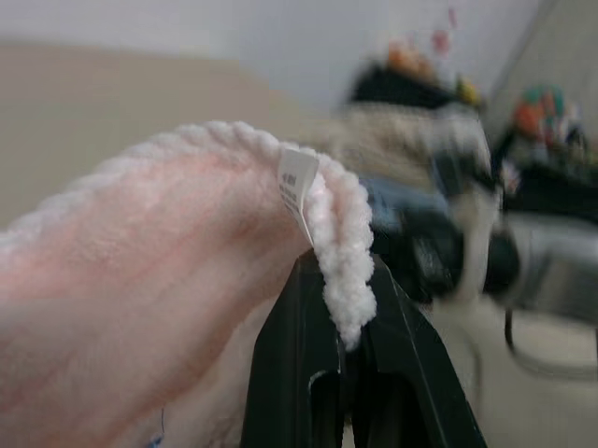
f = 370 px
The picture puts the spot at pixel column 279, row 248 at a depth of 4.4 inches.
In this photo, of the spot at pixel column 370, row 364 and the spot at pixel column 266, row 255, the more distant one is the spot at pixel column 266, row 255.
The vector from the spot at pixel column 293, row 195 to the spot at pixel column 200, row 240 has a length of 1.8 inches.
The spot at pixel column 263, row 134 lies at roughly 4.5 inches from the camera.
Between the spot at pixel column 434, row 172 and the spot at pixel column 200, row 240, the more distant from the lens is the spot at pixel column 434, row 172.
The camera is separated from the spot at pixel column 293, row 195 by 3.5 inches.
